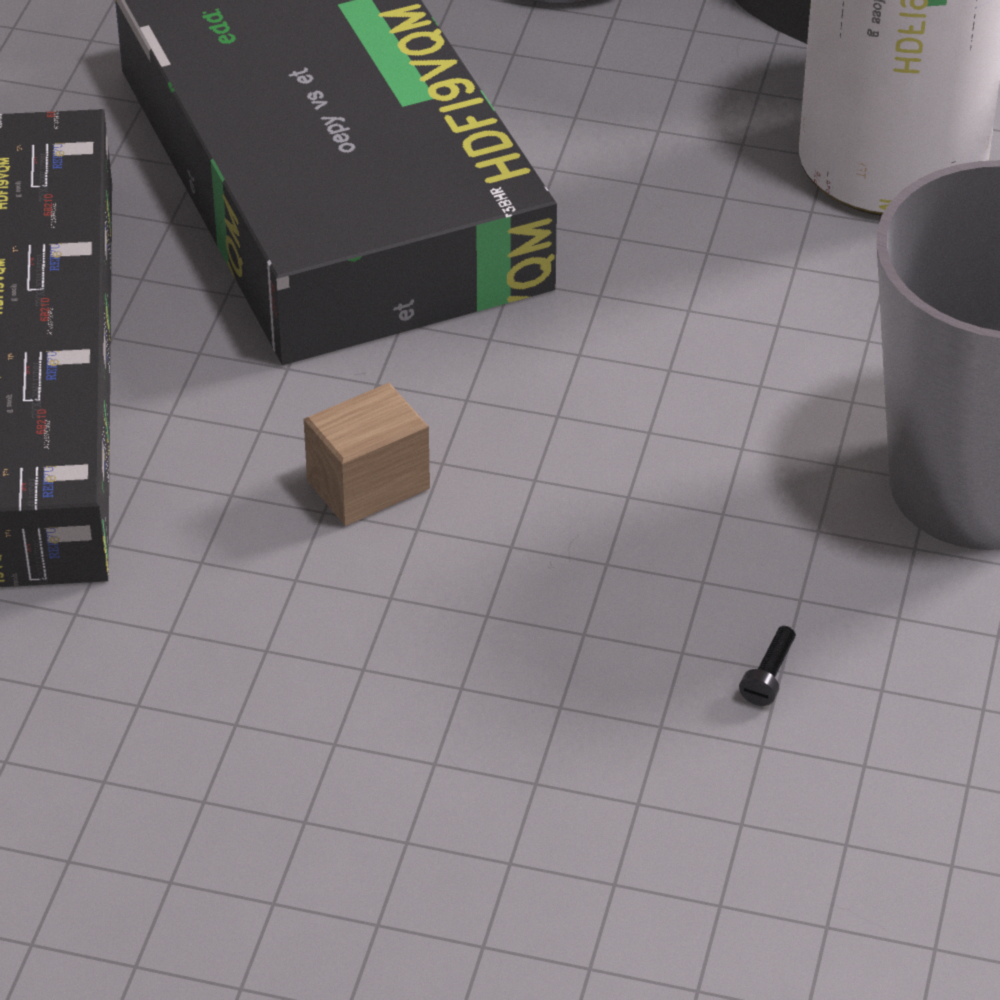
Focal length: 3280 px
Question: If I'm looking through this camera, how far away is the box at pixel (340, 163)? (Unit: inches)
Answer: 42.8 inches

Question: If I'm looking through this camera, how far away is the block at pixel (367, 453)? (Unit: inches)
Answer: 39.6 inches

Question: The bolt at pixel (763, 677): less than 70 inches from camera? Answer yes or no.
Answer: yes

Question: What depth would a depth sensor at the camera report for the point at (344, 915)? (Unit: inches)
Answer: 36.0 inches

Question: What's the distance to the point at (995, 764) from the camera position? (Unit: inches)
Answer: 37.6 inches

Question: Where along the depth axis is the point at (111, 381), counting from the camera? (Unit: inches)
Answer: 42.1 inches

